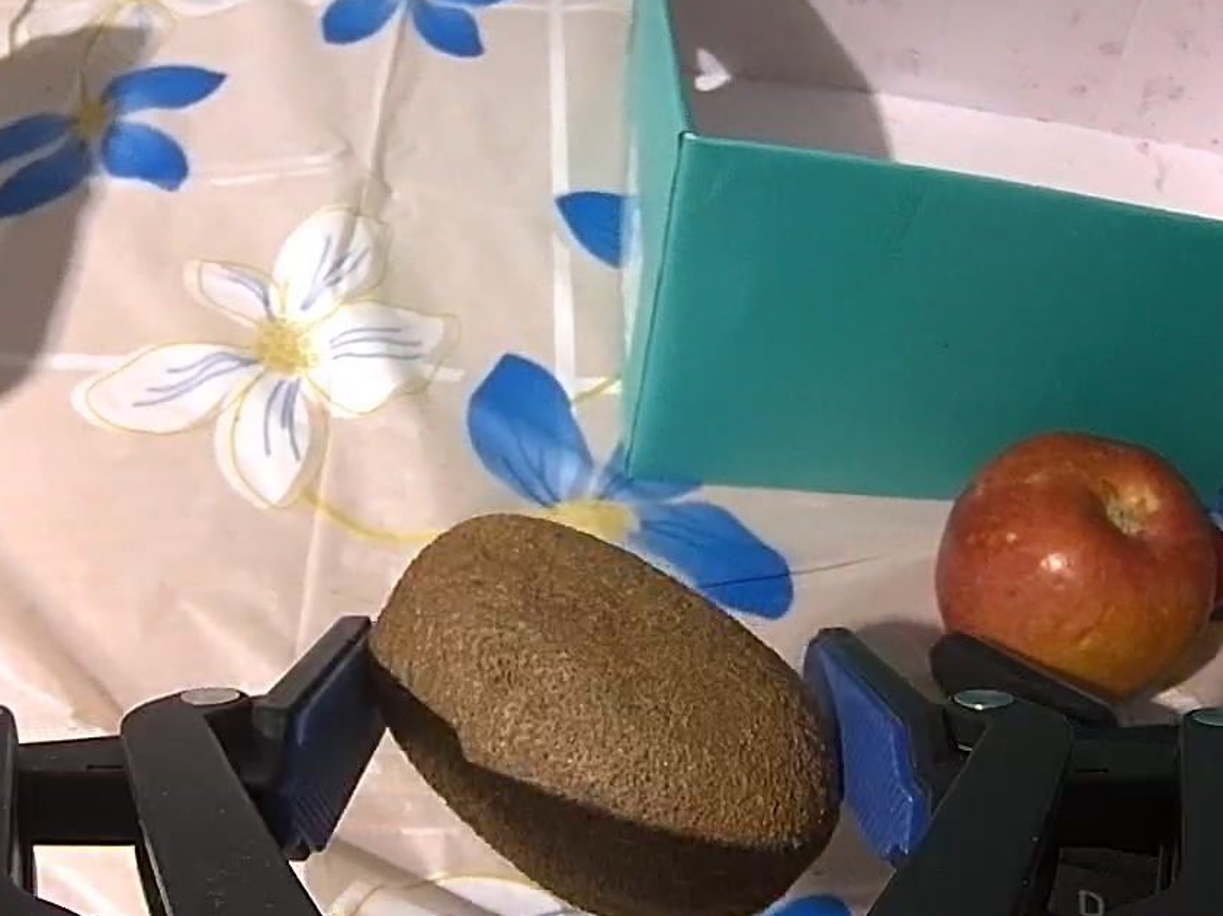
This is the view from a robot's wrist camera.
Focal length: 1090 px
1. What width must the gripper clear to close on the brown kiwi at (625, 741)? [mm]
39 millimetres.
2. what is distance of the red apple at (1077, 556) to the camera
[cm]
21.6 centimetres.
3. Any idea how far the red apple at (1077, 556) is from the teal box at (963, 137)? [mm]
241 millimetres.
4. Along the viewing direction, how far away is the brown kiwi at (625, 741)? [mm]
116 millimetres.
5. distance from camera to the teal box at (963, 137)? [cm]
40.9 centimetres.
